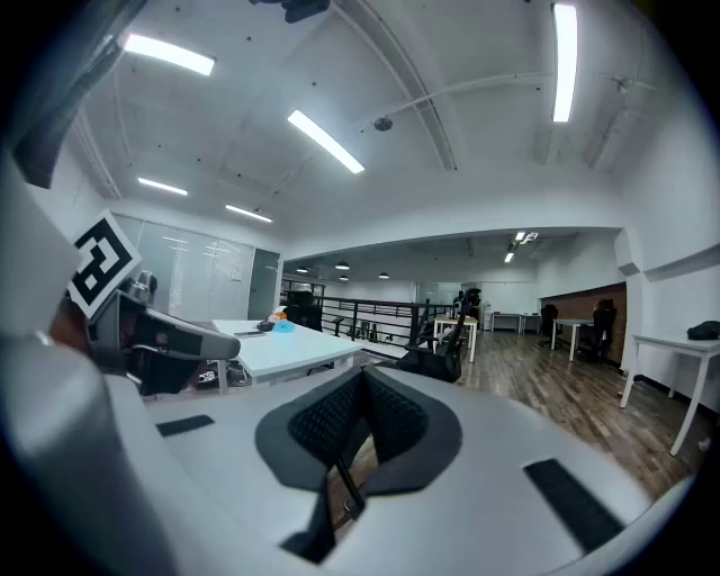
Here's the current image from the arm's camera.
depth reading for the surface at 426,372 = 1.28m
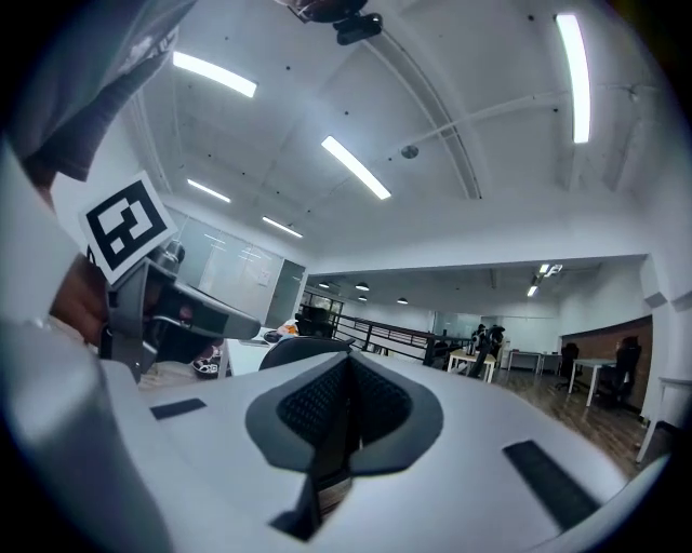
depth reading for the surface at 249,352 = 0.72m
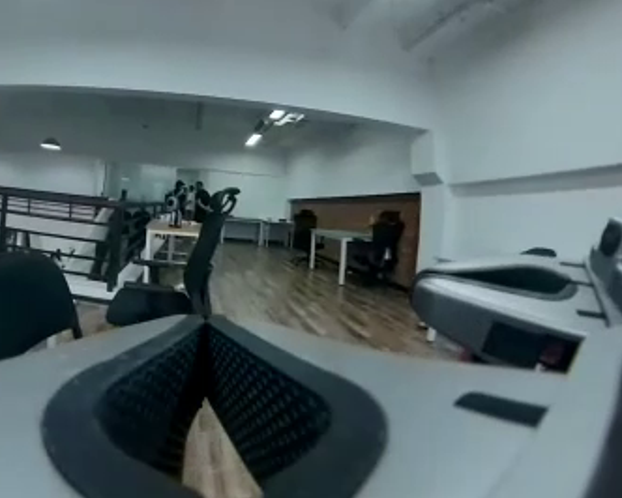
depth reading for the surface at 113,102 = 3.64m
